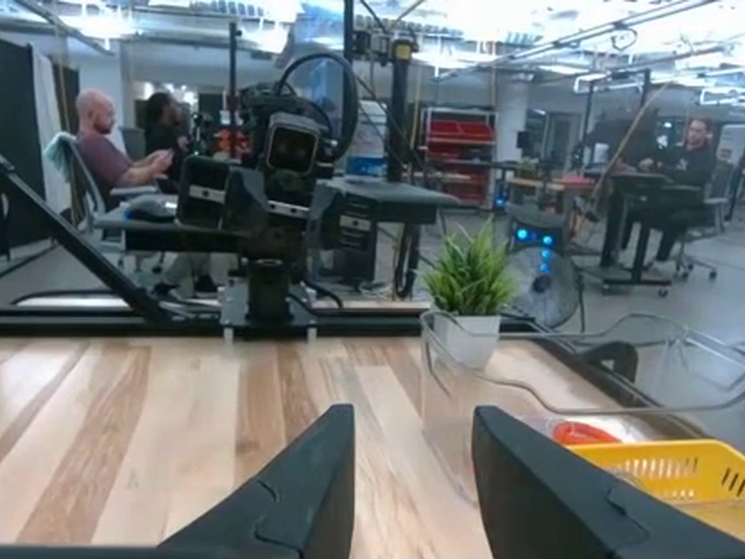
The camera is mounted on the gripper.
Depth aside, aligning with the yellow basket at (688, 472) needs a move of 22 centimetres right and 19 centimetres down.
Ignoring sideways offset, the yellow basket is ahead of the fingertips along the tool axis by 25 centimetres.
